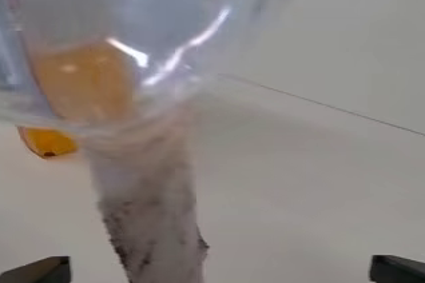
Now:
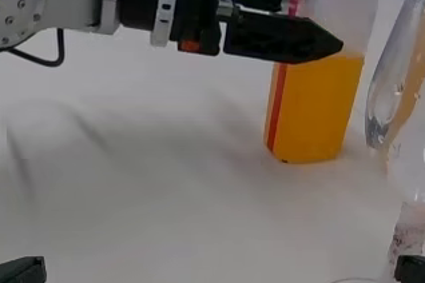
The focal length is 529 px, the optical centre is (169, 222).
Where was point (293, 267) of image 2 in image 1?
out of view
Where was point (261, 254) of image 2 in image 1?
out of view
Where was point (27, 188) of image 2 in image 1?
out of view
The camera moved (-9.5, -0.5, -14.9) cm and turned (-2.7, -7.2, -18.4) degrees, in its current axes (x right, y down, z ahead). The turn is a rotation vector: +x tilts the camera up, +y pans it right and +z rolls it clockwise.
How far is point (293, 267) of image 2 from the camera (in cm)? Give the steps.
Same point in image 1: out of view, so can't triangulate
Estimated depth: about 30.4 cm
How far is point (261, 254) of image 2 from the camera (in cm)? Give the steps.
Same point in image 1: out of view, so can't triangulate
Estimated depth: about 31.2 cm
